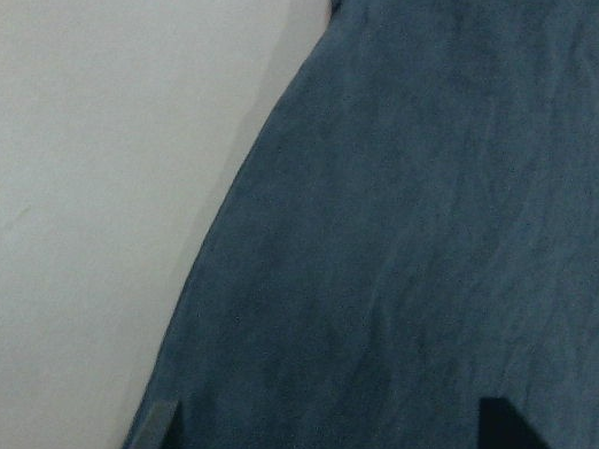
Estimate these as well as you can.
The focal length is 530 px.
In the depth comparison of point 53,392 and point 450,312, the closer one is point 53,392.
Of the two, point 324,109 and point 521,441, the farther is point 324,109.
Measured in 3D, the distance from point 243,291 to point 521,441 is 0.102 m.
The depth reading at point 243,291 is 0.190 m.
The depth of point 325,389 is 0.189 m.
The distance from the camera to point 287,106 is 0.208 m.
